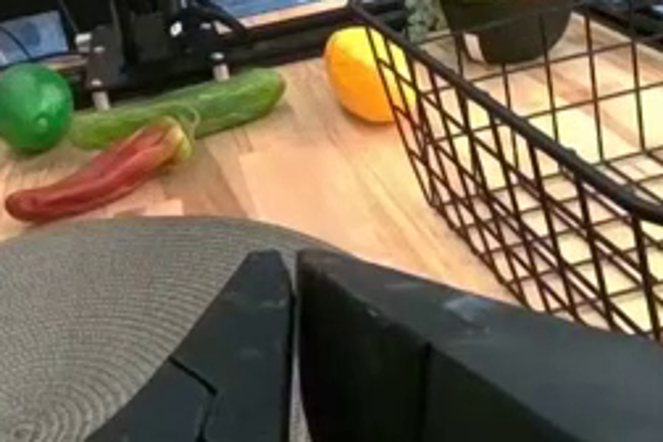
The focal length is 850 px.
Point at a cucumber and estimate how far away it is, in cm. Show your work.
Position in the image: (214, 106)
Edge pixels: (73, 141), (282, 88)
Apparent span = sqrt((282 - 73)^2 + (141 - 88)^2) = 216 px
True span: about 16.8 cm
Distance = focal length * true span / apparent span = 850 * 16.8 / 216 = 66.1 cm
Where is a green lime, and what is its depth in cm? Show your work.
Position in the image: (27, 93)
Edge pixels: (30, 64), (30, 151)
Apparent span = 151 - 64 = 87 px
True span: about 6.9 cm
Distance = focal length * true span / apparent span = 850 * 6.9 / 87 = 67.4 cm
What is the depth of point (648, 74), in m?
0.59
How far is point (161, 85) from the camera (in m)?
0.75
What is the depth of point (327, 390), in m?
0.09
